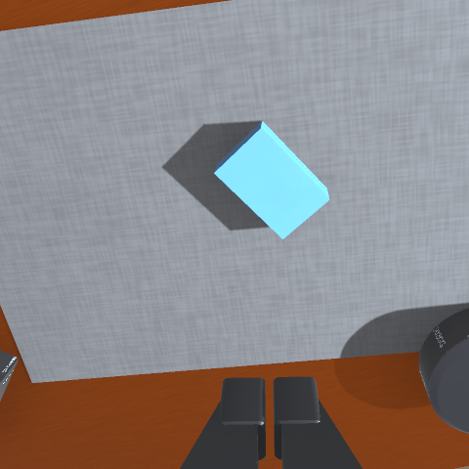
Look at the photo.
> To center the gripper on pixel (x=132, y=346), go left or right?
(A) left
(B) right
A
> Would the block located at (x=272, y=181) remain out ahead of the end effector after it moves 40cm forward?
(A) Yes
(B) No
B
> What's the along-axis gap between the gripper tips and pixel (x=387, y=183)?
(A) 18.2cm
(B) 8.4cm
A
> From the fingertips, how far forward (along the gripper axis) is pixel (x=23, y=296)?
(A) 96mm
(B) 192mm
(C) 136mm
B
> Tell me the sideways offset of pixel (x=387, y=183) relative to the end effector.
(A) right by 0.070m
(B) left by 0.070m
A
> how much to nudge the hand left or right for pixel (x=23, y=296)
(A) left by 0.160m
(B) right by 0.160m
A
